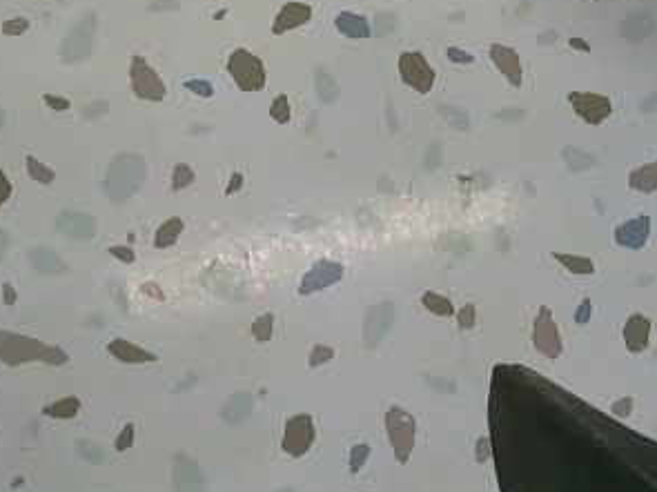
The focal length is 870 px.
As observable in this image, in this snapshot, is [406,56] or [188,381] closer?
[188,381]

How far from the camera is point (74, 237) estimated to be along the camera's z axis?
32.5cm

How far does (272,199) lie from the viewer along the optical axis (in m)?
0.343

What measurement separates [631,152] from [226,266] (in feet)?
0.594

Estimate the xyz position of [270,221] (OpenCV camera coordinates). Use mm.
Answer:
(-23, -10, 341)

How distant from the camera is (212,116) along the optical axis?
34.5cm

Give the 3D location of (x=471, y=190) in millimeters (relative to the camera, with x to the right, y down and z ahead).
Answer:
(58, -23, 360)

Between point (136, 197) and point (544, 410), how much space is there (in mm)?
239

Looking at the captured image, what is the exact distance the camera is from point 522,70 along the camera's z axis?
1.233ft

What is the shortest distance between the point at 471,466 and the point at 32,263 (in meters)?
0.184

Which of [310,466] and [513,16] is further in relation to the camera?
[513,16]

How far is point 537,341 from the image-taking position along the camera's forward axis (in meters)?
0.353

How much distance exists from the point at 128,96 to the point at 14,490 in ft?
0.506

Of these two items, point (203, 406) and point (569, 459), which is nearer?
point (569, 459)

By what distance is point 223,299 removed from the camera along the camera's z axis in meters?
0.332

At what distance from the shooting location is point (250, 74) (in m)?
0.352

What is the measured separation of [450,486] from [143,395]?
12.2 cm

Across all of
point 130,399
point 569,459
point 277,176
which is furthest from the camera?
point 277,176

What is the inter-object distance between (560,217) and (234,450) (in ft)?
0.537

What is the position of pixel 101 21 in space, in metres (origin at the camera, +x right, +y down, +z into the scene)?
(-0.091, -0.090, 0.343)

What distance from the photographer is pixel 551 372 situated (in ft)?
1.154

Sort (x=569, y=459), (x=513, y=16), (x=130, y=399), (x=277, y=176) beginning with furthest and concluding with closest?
(x=513, y=16) → (x=277, y=176) → (x=130, y=399) → (x=569, y=459)

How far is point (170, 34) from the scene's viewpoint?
13.70 inches
